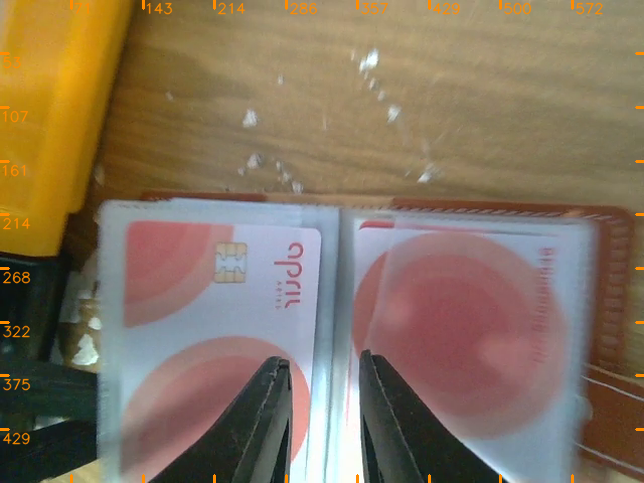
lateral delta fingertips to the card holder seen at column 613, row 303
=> 0.071 metres right
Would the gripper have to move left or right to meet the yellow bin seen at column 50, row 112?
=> left
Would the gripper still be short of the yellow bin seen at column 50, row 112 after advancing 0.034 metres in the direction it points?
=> yes
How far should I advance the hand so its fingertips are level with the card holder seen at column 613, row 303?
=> 0.008 metres
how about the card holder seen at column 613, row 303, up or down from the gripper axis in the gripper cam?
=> up
